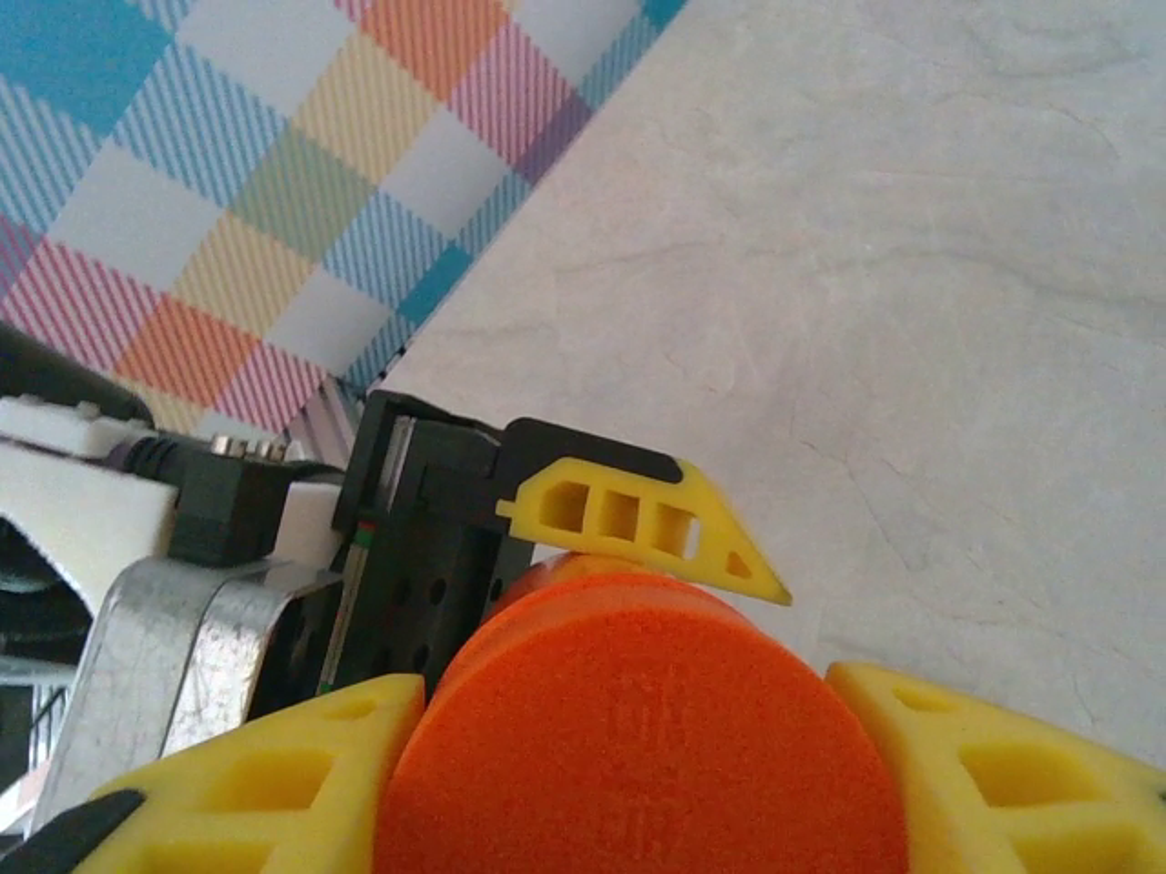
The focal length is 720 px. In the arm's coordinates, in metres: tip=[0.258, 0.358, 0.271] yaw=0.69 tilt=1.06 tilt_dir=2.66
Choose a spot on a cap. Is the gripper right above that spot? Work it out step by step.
Cap: pixel (638, 731)
Spot straight below the gripper: (955, 770)
Error right in the picture: about 0.020 m (as if seen from straight overhead; perspective puts the point's pixel left of the landing spot)
Error up in the picture: about -0.005 m (as if seen from straight overhead; perspective puts the point's pixel above the landing spot)
Picture right, in the arm's axes = (cos(yaw), sin(yaw)) = (cos(0.69), sin(0.69)) = (0.771, 0.637)
Picture up, in the arm's axes = (-sin(yaw), cos(yaw)) = (-0.637, 0.771)
Move = error right * picture right + error up * picture up = 0.020 * (0.771, 0.637) + (-0.005) * (-0.637, 0.771) = (0.019, 0.009) m
Goal = tip + move = (0.258, 0.358) + (0.019, 0.009) = (0.277, 0.367) m
Length of the move = sqrt(0.019^2 + 0.009^2) = 0.021 m
Lined up (within 0.02 m)? 0.021 >= 0.02, so no
